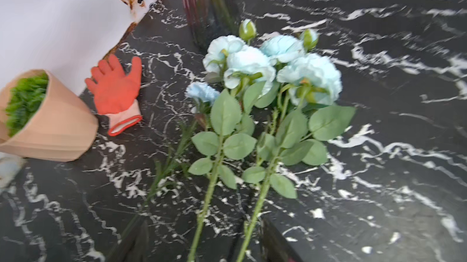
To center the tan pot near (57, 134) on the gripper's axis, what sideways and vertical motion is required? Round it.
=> left: 23 centimeters, down: 7 centimeters
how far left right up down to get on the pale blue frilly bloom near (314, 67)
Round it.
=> right: 13 centimeters, up: 3 centimeters
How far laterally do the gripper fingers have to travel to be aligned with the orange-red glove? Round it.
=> left: 18 centimeters
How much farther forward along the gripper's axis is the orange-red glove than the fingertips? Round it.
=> 32 centimeters
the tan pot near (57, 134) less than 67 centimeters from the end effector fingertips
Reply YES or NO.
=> YES
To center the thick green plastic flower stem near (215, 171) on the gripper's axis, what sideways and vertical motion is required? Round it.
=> right: 1 centimeter, down: 8 centimeters
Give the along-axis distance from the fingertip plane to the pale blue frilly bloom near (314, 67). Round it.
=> 17 centimeters
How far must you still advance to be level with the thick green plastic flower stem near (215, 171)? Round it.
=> 13 centimeters
